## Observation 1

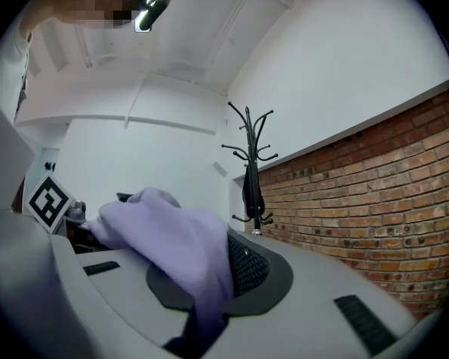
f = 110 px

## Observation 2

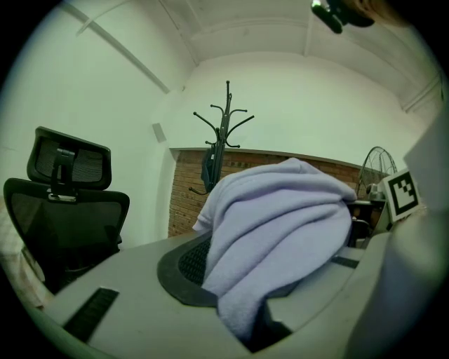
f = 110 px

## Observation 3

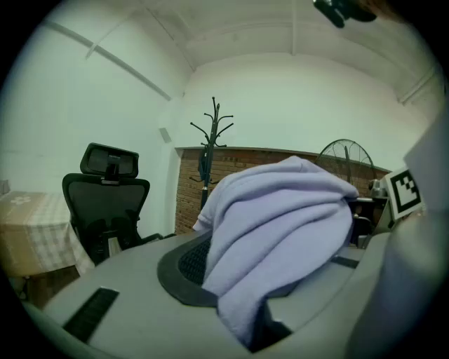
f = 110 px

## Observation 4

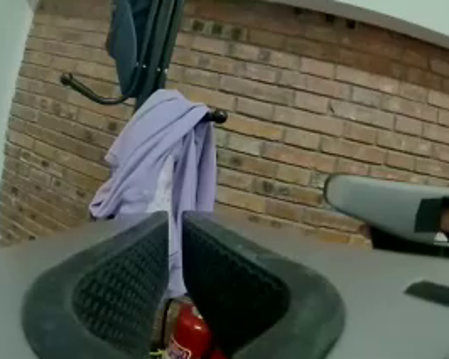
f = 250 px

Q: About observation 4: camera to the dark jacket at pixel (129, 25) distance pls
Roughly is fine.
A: ~308 mm.
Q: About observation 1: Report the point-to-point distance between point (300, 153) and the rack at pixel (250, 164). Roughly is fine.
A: ~377 mm.
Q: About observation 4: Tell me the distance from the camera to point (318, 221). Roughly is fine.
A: ~868 mm.
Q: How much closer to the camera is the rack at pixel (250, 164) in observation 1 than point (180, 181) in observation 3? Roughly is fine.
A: 858 mm.
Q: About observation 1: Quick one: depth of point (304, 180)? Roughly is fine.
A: ~721 mm.
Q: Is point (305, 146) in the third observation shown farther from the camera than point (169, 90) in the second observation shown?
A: Nope.
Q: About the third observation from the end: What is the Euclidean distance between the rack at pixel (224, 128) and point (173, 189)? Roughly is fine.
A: ~965 mm.
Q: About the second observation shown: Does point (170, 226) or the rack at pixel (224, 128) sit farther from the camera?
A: Point (170, 226).
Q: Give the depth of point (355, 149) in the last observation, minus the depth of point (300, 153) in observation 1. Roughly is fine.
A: 139 mm.
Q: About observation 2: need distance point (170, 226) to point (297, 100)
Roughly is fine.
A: ~1953 mm.
